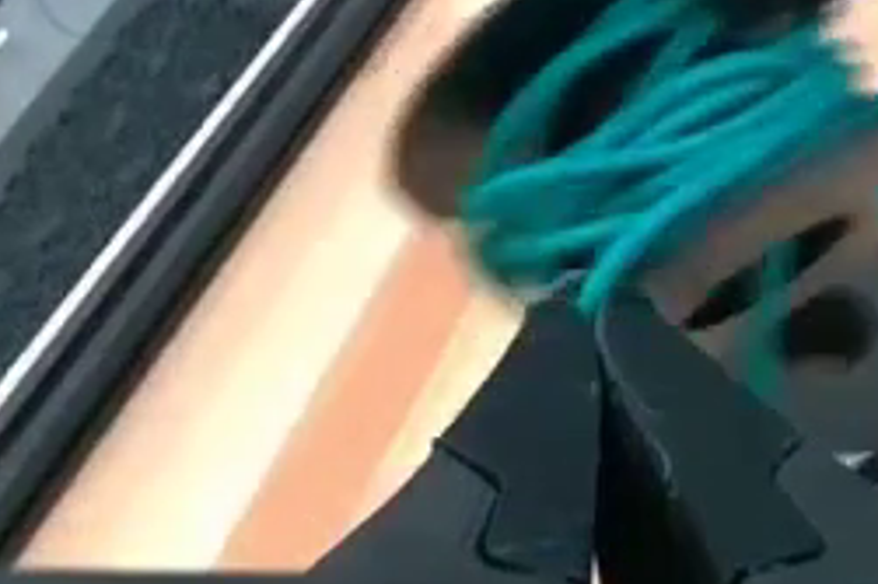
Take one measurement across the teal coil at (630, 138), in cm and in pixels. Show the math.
Real size ≈ 4.7 cm
Edges: (469, 243), (815, 18)
Apparent size = sqrt((815 - 469)^2 + (243 - 18)^2) = 413 px
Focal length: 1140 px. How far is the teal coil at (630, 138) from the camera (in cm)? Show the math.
Depth = focal length * real size / apparent size = 1140 * 4.7 / 413 = 13.0 cm
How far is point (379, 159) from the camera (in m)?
0.372
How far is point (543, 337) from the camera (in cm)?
9.3
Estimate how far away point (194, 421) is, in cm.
31.4
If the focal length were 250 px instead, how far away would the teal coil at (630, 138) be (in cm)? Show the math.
Depth = focal length * real size / apparent size = 250 * 4.7 / 413 = 2.8 cm
